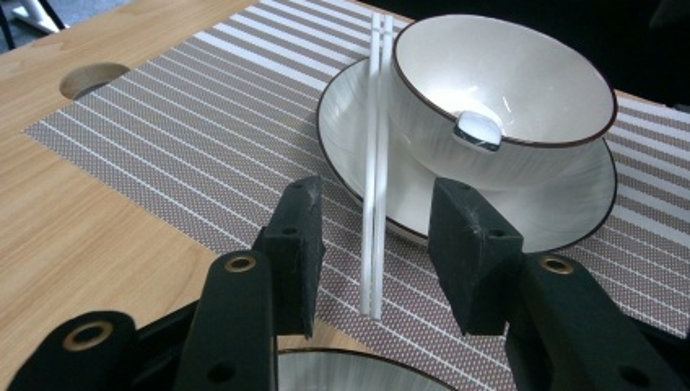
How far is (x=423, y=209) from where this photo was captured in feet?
0.67

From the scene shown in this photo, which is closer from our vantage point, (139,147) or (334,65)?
(139,147)

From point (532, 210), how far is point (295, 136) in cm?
15.8

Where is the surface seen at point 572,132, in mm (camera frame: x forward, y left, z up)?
(185, -120, 34)

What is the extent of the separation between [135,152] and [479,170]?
8.09 inches

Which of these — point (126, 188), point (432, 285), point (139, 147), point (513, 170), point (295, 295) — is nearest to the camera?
point (295, 295)

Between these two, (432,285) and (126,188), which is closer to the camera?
(432,285)

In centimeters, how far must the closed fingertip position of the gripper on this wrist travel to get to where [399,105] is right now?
8.3

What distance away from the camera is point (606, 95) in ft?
0.59

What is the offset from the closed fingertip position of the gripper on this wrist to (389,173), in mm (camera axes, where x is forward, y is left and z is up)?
(105, -17, 16)

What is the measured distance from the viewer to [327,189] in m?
0.22

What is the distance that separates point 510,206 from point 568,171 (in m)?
0.05

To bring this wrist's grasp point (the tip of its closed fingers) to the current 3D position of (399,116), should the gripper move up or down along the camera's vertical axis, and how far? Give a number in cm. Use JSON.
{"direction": "up", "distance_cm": 4.3}

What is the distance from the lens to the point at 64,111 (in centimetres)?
24.3

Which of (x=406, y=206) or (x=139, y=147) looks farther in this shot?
(x=139, y=147)

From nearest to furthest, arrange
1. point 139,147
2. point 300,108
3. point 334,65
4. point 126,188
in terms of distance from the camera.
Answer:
point 126,188 → point 139,147 → point 300,108 → point 334,65

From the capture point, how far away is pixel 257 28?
1.081 feet

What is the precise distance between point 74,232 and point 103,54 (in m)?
0.18

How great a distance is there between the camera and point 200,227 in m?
0.20

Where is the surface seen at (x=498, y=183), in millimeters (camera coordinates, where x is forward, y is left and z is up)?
(173, -75, 6)

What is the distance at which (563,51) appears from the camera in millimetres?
203

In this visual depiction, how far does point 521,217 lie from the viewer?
20.4 cm

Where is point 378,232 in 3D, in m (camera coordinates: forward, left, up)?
(0.154, -0.014, -0.015)

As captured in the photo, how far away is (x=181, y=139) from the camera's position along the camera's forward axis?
23.5 cm

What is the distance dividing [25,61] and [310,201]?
0.32 m

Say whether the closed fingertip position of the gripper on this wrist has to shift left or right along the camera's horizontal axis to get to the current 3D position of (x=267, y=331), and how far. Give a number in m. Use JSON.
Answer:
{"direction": "left", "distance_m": 0.022}

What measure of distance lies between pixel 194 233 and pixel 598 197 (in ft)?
0.73
